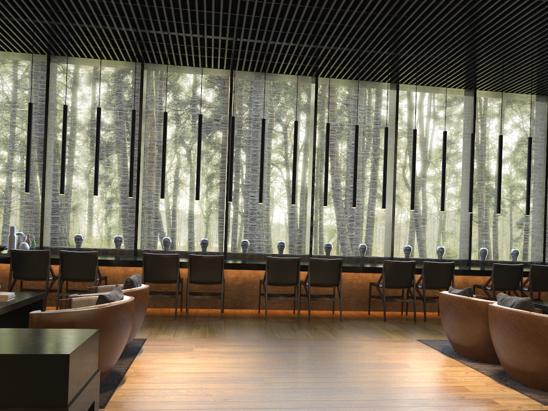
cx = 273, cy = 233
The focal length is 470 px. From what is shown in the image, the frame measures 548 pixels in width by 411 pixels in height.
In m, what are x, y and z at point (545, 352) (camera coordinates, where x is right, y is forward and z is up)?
(1.97, 3.43, -0.86)

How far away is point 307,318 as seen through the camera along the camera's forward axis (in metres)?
6.44

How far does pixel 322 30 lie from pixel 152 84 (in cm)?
1534

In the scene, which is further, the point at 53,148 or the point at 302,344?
the point at 53,148

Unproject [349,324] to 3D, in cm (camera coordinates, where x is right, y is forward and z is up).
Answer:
(96, 606, -116)

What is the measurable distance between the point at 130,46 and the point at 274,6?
2.85 meters

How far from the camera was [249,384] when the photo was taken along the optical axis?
346 centimetres

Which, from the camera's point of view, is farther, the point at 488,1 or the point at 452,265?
the point at 452,265

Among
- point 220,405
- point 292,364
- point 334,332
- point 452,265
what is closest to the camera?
point 220,405

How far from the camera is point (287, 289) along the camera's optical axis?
278 inches

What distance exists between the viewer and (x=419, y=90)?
8.69m

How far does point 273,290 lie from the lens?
23.1ft

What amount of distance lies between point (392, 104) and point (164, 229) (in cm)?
1407

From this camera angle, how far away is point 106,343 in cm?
316

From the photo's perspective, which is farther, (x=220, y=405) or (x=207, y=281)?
(x=207, y=281)

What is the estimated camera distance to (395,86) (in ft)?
28.3

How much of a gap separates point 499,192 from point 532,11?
2.73 metres

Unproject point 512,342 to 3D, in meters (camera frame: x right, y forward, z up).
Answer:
(1.81, 3.59, -0.82)

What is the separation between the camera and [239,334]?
5225 mm

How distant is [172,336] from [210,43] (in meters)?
4.91

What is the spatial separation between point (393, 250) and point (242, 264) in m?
3.22

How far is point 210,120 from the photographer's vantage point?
8.18m

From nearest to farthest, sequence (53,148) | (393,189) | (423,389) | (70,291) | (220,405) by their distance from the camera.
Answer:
(220,405) → (423,389) → (70,291) → (53,148) → (393,189)
